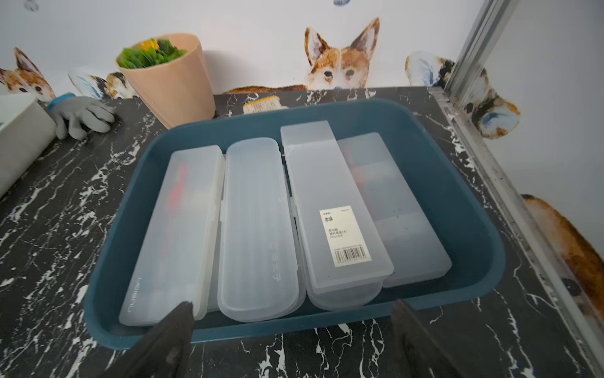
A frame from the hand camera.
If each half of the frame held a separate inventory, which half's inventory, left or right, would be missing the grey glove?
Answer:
right
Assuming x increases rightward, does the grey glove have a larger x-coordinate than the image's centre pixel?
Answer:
no
